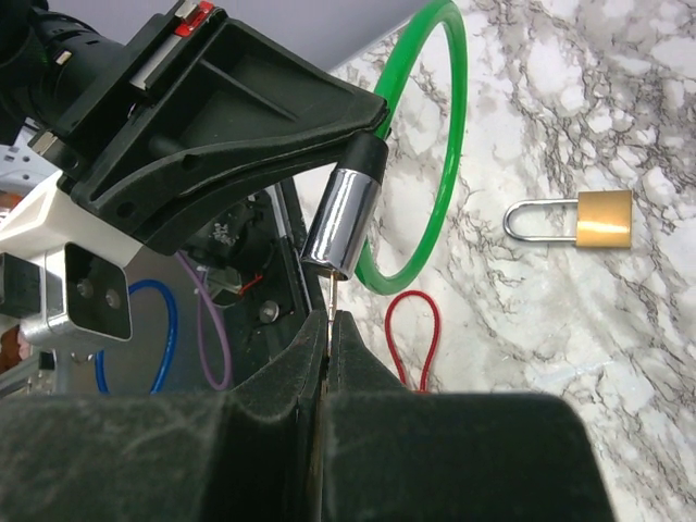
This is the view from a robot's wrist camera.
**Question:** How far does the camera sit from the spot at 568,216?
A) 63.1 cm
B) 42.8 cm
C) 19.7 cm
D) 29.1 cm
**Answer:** B)

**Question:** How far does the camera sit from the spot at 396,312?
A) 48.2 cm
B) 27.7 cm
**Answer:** A)

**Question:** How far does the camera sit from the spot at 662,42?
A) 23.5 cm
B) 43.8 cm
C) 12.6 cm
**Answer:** B)

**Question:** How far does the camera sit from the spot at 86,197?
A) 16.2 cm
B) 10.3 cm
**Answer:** A)

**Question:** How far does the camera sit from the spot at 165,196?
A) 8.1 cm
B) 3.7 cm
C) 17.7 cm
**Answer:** C)

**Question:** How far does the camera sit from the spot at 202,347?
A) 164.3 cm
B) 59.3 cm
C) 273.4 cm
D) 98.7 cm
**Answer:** B)

